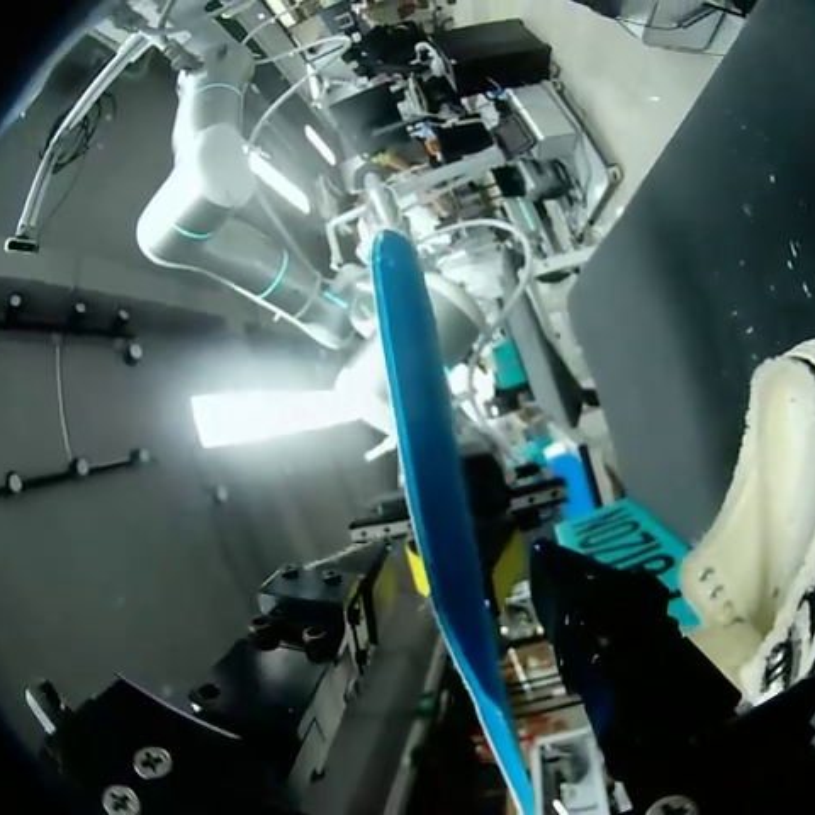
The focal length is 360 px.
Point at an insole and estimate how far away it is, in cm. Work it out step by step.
Position in the image: (427, 511)
Opposite edges: (414, 531), (472, 519)
Size in pixels = sqrt((472 - 414)^2 + (531 - 519)^2) = 59 px
True size ≈ 1.5 cm
Depth = focal length * true size / size in pixels = 360 * 1.5 / 59 = 9.2 cm
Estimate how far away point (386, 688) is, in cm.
260.5
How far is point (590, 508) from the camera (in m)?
1.361
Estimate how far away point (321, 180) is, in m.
4.057
